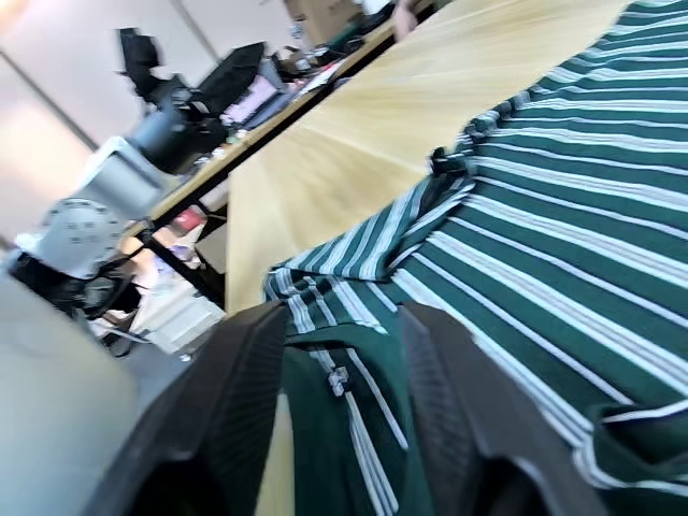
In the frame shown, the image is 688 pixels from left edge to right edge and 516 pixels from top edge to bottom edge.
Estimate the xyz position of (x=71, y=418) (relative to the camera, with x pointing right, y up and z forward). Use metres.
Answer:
(-0.115, -0.059, 0.137)

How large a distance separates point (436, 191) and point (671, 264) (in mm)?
147

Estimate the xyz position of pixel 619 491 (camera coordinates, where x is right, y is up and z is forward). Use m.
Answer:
(0.081, -0.063, 0.095)

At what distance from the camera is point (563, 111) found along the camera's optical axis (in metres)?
0.237

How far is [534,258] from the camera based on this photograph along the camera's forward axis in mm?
166

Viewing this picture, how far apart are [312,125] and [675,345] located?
717mm

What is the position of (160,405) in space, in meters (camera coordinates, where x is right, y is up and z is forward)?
(-0.034, -0.024, 0.061)

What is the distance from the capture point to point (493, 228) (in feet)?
0.646

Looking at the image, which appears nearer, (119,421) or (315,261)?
(119,421)

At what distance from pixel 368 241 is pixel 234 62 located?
0.622 feet

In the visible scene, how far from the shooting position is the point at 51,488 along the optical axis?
0.375ft

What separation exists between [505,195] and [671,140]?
0.082 meters

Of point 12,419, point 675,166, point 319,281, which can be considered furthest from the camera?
point 319,281

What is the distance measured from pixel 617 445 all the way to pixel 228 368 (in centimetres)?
12.1

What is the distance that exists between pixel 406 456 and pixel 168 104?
0.313 metres

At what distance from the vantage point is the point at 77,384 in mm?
152

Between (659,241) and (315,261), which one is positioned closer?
(659,241)

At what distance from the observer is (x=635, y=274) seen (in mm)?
134

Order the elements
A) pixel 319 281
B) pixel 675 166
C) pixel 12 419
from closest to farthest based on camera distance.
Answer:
pixel 12 419 < pixel 675 166 < pixel 319 281

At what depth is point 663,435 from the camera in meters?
0.098

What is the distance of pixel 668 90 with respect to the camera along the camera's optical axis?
192mm

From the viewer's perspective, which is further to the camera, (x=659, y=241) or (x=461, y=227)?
(x=461, y=227)

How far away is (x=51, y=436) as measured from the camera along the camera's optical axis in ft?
0.411
